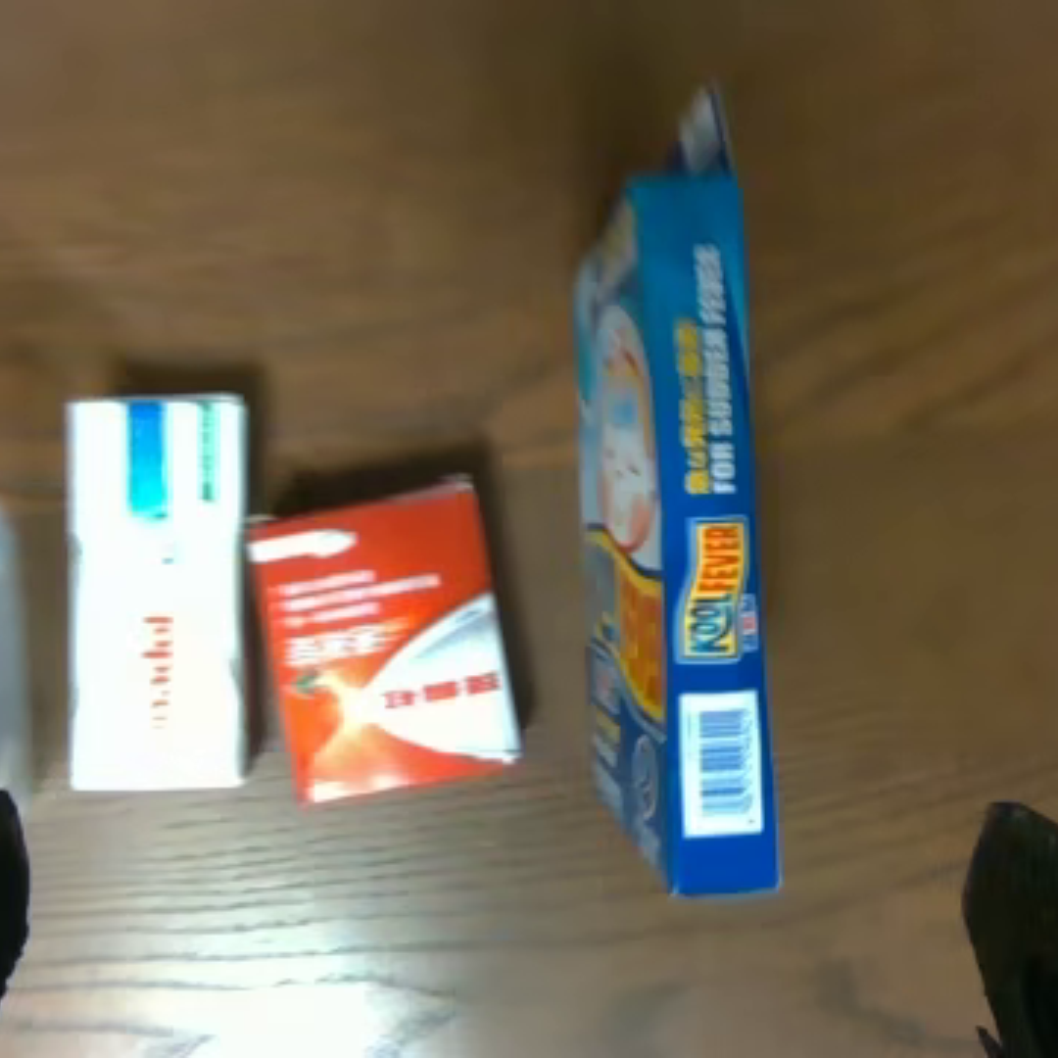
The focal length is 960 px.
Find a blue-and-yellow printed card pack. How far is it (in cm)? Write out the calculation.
Location: (668, 483)
Edges: (648, 175), (691, 894)
Span in pixels = sqrt((691 - 648)^2 + (894 - 175)^2) = 720 px
Real span: about 17.1 cm
Depth = focal length * real span / span in pixels = 960 * 17.1 / 720 = 22.8 cm
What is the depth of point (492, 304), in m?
0.325
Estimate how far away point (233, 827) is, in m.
0.320
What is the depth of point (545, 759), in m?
0.324
